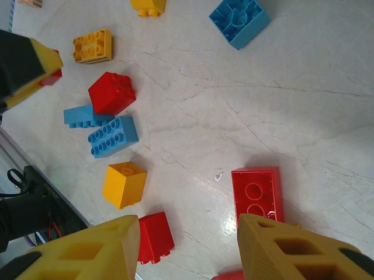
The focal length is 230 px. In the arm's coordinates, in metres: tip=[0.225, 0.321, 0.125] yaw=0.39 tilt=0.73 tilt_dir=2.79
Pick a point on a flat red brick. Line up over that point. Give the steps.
Flat red brick: at (257, 196)
Where the gripper would land: (256, 187)
Offset right in the image ~ 0.001 m
Offset up in the image ~ -0.006 m
Image right, in the arm's axes = (cos(yaw), sin(yaw)) = (cos(0.39), sin(0.39)) = (0.925, 0.380)
Image up, in the arm's axes = (-sin(yaw), cos(yaw)) = (-0.380, 0.925)
Move = offset right * image right + offset up * image up = 0.001 * (0.925, 0.380) + (-0.006) * (-0.380, 0.925) = (0.003, -0.005) m
New position = tip + move = (0.225, 0.321) + (0.003, -0.005) = (0.228, 0.316) m
Length of the move = sqrt(0.003**2 + (-0.005)**2) = 0.006 m
Lined up before moving (within 0.02 m)? 0.006 < 0.02, so yes
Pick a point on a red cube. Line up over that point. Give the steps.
Red cube: at (111, 92)
Where the gripper would land: (256, 187)
Offset right in the image ~ -0.146 m
Offset up in the image ~ 0.088 m
Image right, in the arm's axes = (cos(yaw), sin(yaw)) = (cos(0.39), sin(0.39)) = (0.925, 0.380)
Image up, in the arm's axes = (-sin(yaw), cos(yaw)) = (-0.380, 0.925)
Move = offset right * image right + offset up * image up = -0.146 * (0.925, 0.380) + 0.088 * (-0.380, 0.925) = (-0.168, 0.026) m
New position = tip + move = (0.225, 0.321) + (-0.168, 0.026) = (0.057, 0.347) m
Length of the move = sqrt((-0.168)**2 + 0.026**2) = 0.170 m
Lined up before moving (within 0.02 m)? 0.170 >= 0.02, so no
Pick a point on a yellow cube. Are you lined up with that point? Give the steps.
Yellow cube: at (123, 183)
Where the gripper would land: (256, 187)
Offset right in the image ~ -0.133 m
Offset up in the image ~ -0.007 m
Image right, in the arm's axes = (cos(yaw), sin(yaw)) = (cos(0.39), sin(0.39)) = (0.925, 0.380)
Image up, in the arm's axes = (-sin(yaw), cos(yaw)) = (-0.380, 0.925)
Move = offset right * image right + offset up * image up = -0.133 * (0.925, 0.380) + (-0.007) * (-0.380, 0.925) = (-0.120, -0.057) m
New position = tip + move = (0.225, 0.321) + (-0.120, -0.057) = (0.105, 0.264) m
Length of the move = sqrt((-0.120)**2 + (-0.057)**2) = 0.133 m
Lined up (within 0.02 m)? 0.133 >= 0.02, so no
